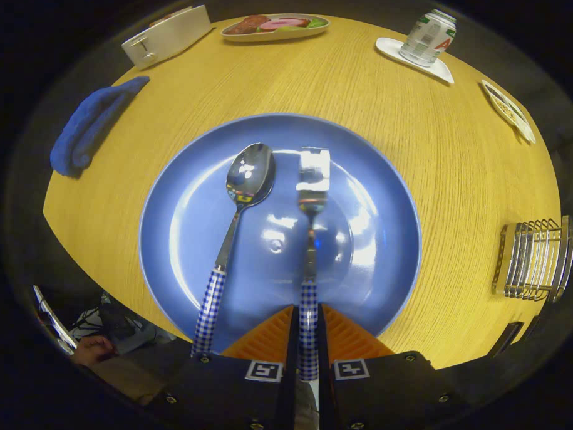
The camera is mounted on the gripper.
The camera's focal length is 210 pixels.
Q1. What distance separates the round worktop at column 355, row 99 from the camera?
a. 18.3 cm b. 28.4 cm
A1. a. 18.3 cm

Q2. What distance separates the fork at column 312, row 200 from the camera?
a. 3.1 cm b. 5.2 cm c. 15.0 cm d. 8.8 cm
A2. c. 15.0 cm

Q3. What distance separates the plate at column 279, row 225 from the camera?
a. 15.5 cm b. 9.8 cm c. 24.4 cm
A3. a. 15.5 cm

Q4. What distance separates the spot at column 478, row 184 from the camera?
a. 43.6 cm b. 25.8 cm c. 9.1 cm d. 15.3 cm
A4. d. 15.3 cm

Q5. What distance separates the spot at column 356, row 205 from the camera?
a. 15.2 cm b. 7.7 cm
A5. a. 15.2 cm

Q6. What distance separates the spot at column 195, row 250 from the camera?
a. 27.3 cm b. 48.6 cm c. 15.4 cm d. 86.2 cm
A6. c. 15.4 cm

